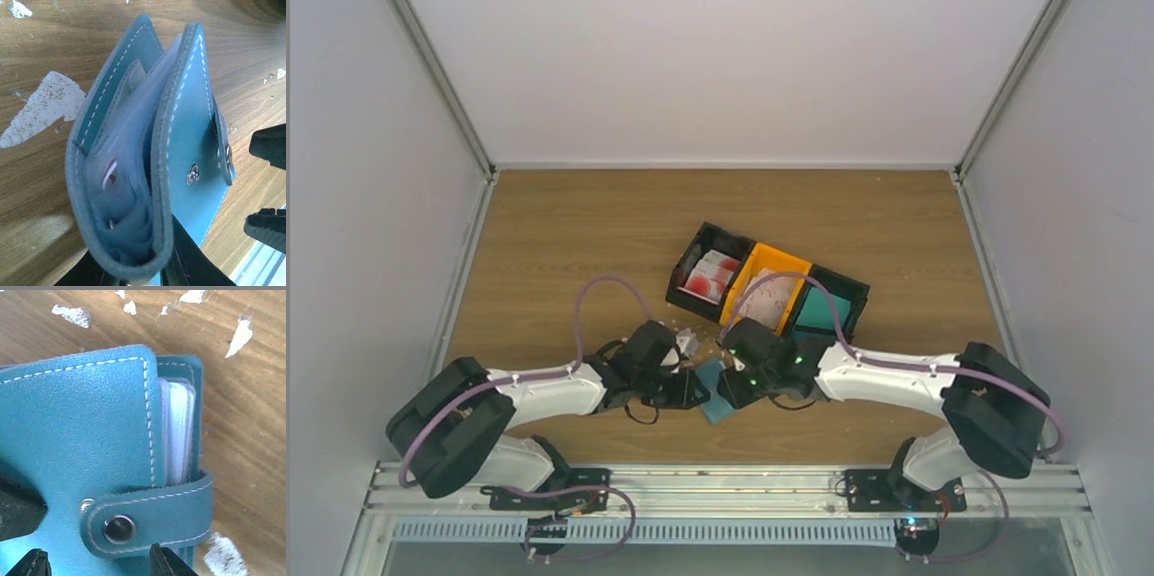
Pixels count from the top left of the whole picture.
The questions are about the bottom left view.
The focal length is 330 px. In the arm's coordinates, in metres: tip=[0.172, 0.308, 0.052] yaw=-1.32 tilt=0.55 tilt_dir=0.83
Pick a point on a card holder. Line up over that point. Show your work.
Card holder: pixel (64, 437)
Going straight down, the gripper lands at: (111, 555)
Offset right in the image ≈ -0.013 m
Offset up in the image ≈ 0.038 m
Image right, in the arm's axes = (cos(yaw), sin(yaw)) = (cos(-1.32), sin(-1.32)) = (0.248, -0.969)
Image up, in the arm's axes = (-sin(yaw), cos(yaw)) = (0.969, 0.248)
Move = offset right × image right + offset up × image up = -0.013 × (0.248, -0.969) + 0.038 × (0.969, 0.248) = (0.034, 0.022) m
Target = tip + move = (0.172, 0.308) + (0.034, 0.022) = (0.206, 0.330) m
Distance to move = √(0.034² + 0.022²) = 0.040 m
Lined up before moving (within 0.02 m)? 0.040 ≥ 0.02, so no
